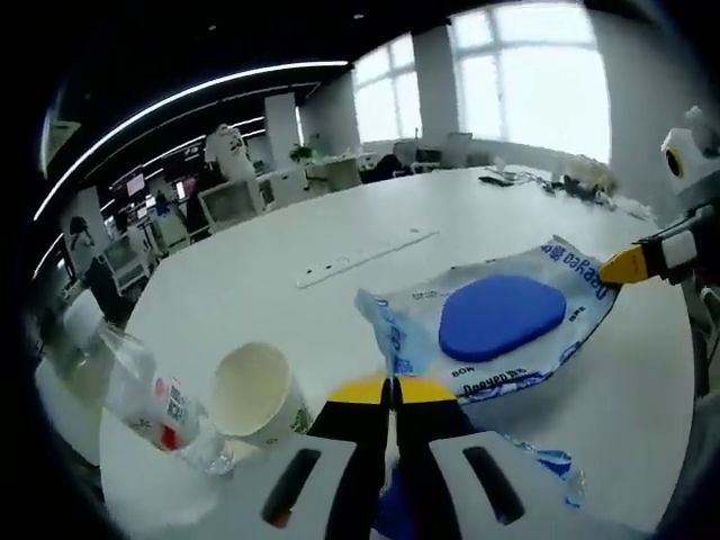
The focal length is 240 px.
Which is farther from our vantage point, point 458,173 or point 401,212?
point 458,173

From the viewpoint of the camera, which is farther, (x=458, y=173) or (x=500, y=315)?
(x=458, y=173)

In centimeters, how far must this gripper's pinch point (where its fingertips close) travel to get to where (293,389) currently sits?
5.6

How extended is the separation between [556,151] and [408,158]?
169.9 cm

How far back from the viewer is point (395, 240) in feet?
1.523

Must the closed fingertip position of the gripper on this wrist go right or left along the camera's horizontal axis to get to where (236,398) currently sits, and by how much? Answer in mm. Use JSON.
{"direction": "left", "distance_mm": 95}

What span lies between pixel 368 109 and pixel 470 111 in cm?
221.2

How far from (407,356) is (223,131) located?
8.580 feet

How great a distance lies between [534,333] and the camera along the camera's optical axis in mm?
135

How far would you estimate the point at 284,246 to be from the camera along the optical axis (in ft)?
1.642

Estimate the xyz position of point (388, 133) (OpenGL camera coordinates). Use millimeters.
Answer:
(72, 2380, -3415)

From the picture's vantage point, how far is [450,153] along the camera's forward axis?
1.943 metres

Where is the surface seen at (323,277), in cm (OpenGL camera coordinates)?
(-9.7, 0.0, -37.2)

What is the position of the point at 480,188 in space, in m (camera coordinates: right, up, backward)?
(0.367, 0.339, -0.808)

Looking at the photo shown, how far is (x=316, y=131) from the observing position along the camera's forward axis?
5299mm

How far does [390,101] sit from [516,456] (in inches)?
161.23

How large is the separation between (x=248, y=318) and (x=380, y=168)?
243.6 cm

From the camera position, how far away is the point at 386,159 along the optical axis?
2357 mm

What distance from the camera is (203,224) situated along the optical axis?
162.8cm

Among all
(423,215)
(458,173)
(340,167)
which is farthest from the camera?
(340,167)

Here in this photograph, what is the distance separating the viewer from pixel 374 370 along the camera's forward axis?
0.220 meters

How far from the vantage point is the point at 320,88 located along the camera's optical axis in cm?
428.6

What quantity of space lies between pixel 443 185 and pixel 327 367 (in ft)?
2.758

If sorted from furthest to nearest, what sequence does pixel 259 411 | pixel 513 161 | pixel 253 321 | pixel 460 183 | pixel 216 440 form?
pixel 513 161
pixel 460 183
pixel 253 321
pixel 216 440
pixel 259 411

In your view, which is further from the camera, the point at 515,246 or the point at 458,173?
the point at 458,173

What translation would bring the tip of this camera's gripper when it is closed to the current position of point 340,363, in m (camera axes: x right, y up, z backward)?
(-0.042, -0.038, -0.105)

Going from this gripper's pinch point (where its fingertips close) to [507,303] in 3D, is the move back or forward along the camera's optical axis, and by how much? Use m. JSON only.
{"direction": "forward", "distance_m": 0.037}
